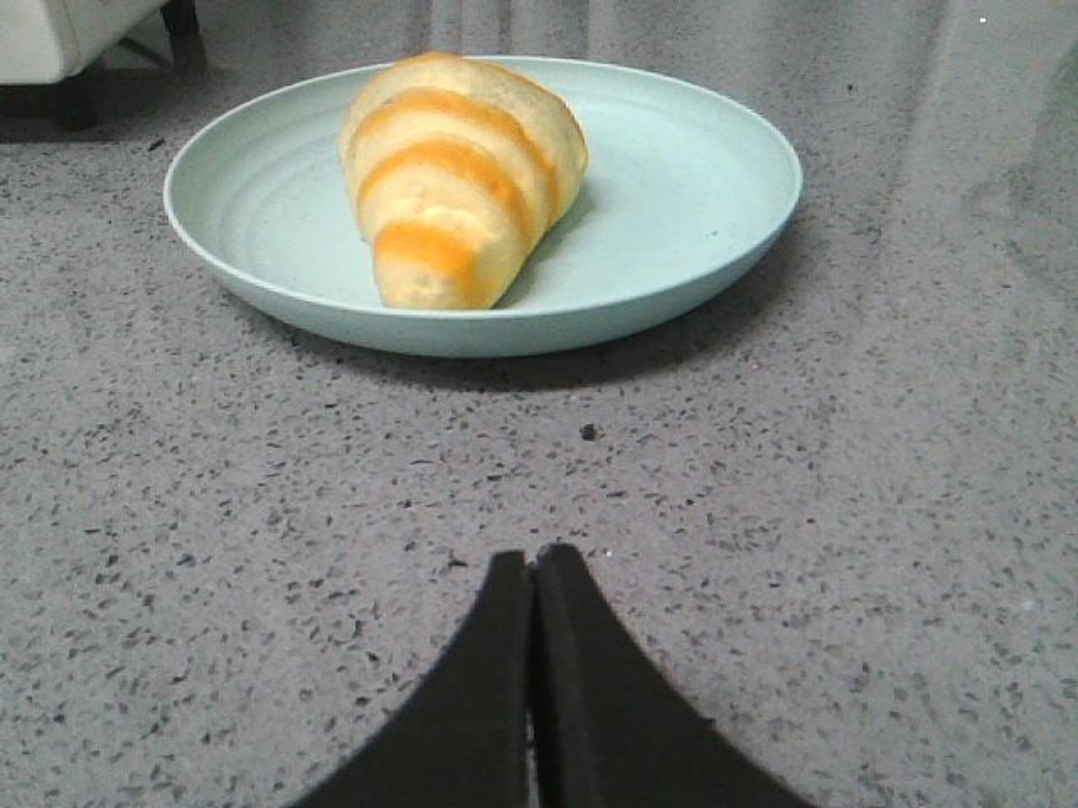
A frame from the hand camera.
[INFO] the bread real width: 8 centimetres
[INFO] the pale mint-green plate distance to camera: 31 centimetres
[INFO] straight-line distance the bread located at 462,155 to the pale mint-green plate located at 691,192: 10 centimetres
